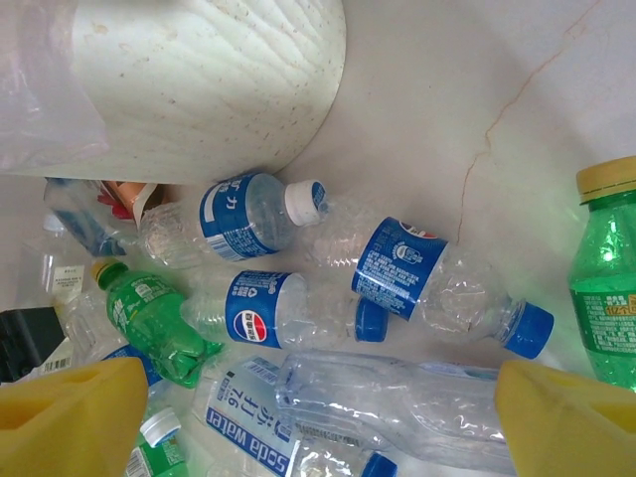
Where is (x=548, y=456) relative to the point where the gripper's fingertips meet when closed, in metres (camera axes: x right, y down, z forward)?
(0.043, 0.009, -0.019)

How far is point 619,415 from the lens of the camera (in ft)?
0.234

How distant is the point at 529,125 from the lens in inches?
9.66

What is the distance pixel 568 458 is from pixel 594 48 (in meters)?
0.251

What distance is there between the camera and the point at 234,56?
198 mm

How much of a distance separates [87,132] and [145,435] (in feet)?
0.973

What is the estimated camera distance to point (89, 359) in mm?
365

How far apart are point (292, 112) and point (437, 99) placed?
10.2 centimetres

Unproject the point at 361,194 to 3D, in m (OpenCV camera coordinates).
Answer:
(0.034, -0.034, 0.299)

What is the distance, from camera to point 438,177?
0.891 ft

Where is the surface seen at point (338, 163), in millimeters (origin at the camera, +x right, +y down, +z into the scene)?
(17, -59, 307)

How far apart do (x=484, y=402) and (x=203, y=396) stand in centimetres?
20.3

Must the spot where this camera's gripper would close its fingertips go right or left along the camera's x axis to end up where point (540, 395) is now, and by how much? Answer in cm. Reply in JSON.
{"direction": "right", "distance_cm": 4.3}

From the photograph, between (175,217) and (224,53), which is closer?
(224,53)

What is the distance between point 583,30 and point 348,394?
0.261 m

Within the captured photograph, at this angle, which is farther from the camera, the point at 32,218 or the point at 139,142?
the point at 32,218

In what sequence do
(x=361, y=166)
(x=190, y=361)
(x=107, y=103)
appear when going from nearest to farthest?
1. (x=107, y=103)
2. (x=361, y=166)
3. (x=190, y=361)

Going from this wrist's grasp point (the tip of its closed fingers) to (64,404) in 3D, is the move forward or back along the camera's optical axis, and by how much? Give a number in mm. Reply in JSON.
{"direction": "back", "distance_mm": 26}

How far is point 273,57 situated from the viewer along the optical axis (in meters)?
0.223

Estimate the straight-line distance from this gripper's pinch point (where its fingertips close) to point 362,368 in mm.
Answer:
163

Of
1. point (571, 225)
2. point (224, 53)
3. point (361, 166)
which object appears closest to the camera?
point (224, 53)

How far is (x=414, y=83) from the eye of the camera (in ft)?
0.913

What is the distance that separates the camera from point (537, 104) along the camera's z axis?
24.3 centimetres

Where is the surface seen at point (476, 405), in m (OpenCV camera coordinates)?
(0.089, 0.093, 0.216)

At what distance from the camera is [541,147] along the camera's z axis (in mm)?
242

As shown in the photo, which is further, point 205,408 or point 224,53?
point 205,408

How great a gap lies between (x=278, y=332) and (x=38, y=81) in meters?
0.200
